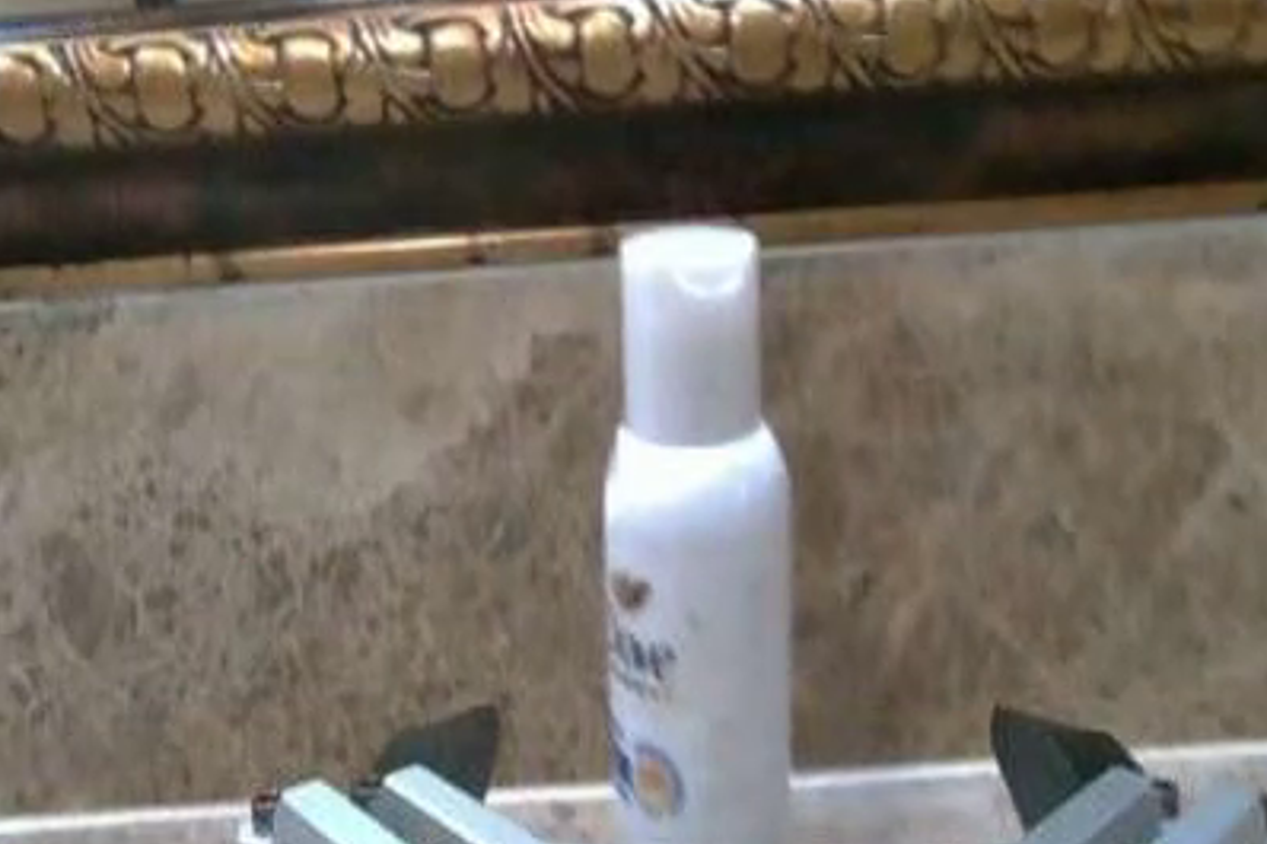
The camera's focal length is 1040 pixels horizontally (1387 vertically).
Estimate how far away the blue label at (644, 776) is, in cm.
20.8
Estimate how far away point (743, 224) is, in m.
0.291
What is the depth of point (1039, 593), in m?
0.298
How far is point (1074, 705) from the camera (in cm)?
30.1
